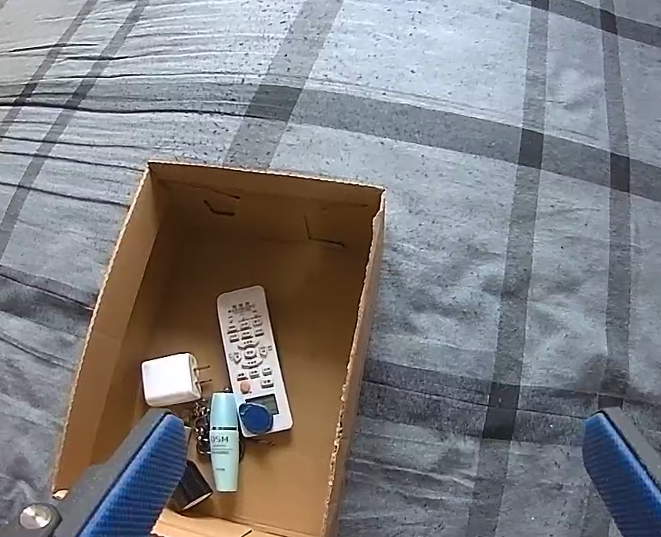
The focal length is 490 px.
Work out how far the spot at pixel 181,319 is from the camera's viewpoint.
About 459 mm.
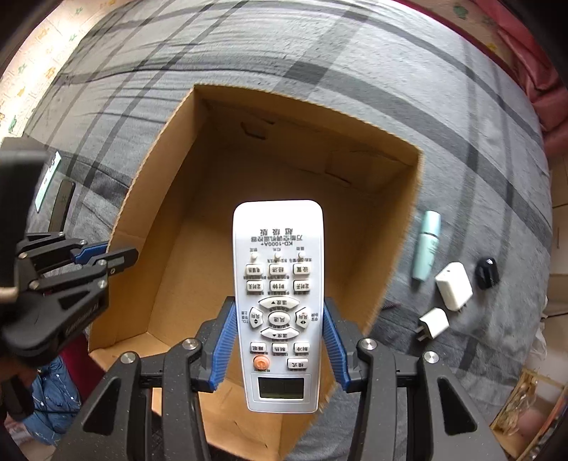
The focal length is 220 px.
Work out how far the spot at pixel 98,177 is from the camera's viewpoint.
About 283 mm.
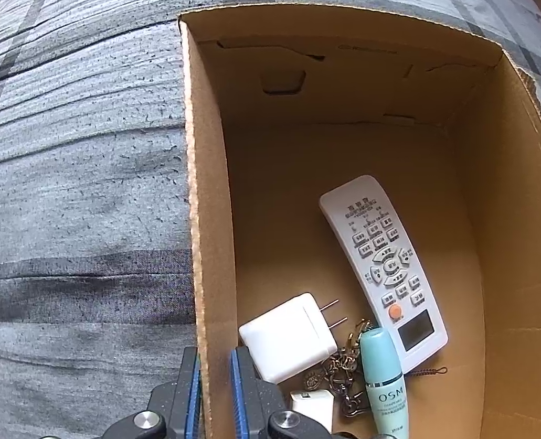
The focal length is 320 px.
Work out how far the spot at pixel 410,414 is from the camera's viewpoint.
About 192 mm.
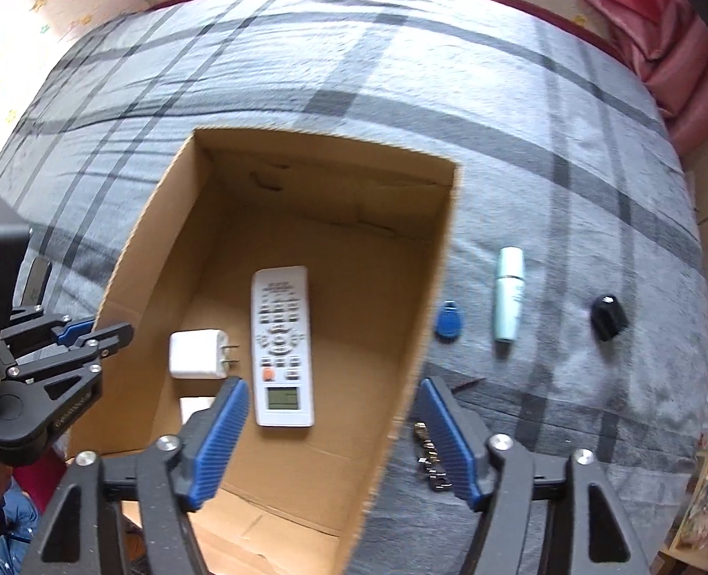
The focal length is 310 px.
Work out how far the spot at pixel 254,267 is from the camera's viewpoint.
About 280 mm.
